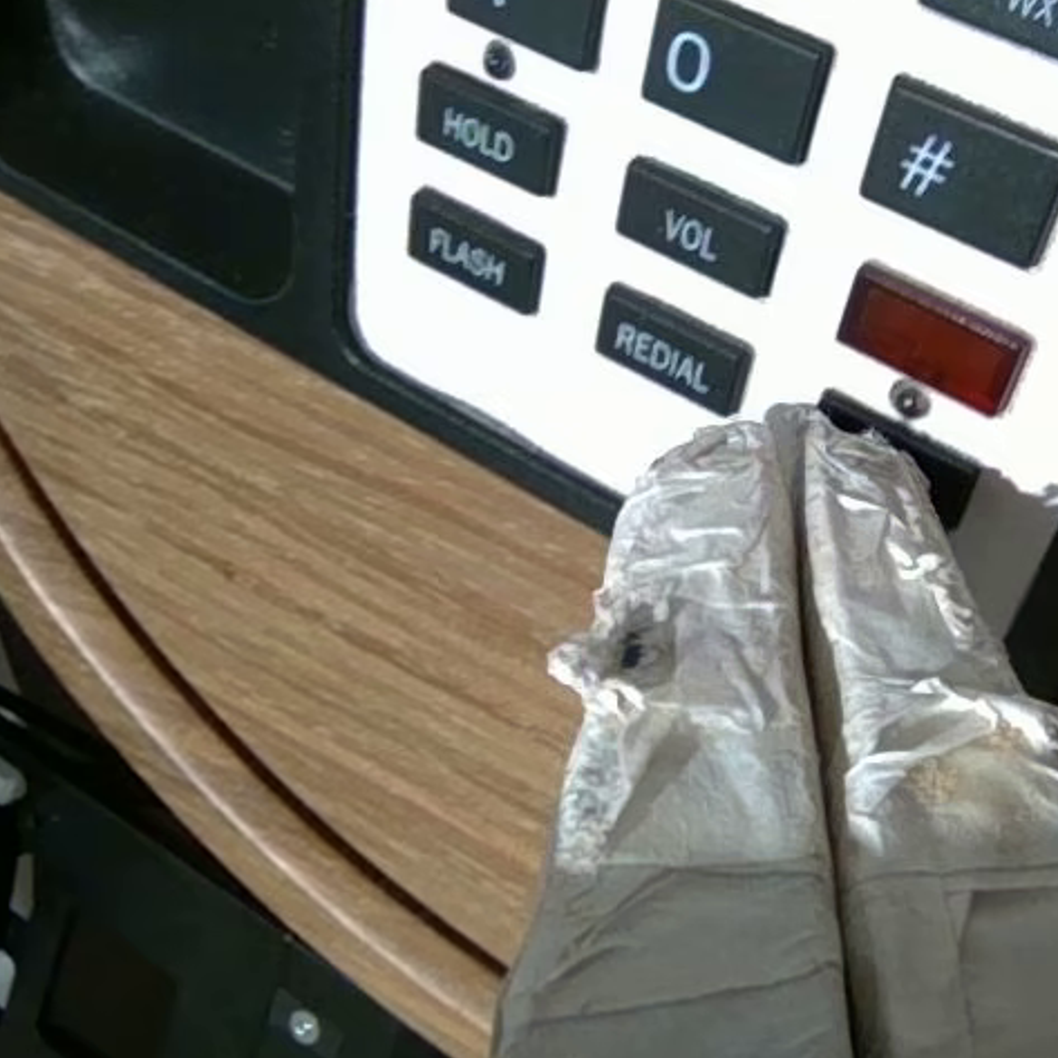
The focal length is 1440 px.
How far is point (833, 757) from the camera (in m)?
0.09
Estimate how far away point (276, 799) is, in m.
0.23
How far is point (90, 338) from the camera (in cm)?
21.0
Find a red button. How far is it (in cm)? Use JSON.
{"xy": [907, 325], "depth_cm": 11.2}
